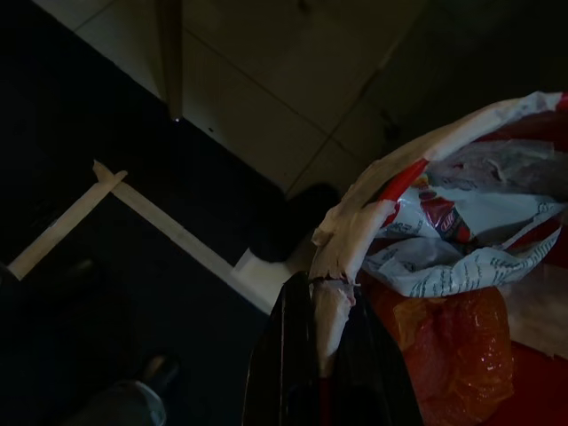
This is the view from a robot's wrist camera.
Depth estimate for the point at x=194, y=105, please.
=> 85.0 centimeters
Tell me the distance from the viewpoint to the point at x=350, y=357.
=> 7.0 centimeters
What distance separates the point at x=208, y=275 from the camera?
=> 74.2 centimeters
For the point at x=414, y=346 and the point at x=448, y=279, which is farther from the camera?
=> the point at x=414, y=346
Depth to the point at x=153, y=237, please.
=> 73.7 centimeters
